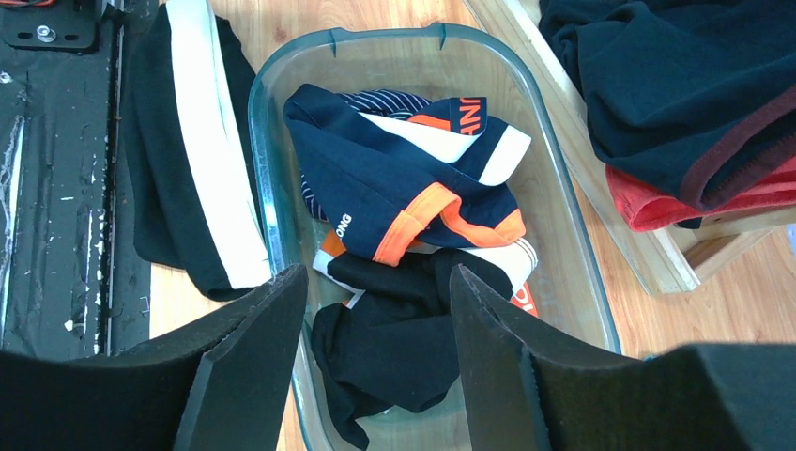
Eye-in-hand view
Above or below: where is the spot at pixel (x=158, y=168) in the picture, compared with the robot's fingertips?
above
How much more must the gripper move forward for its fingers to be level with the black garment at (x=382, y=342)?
1.3 inches
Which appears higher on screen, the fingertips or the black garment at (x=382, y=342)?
the fingertips
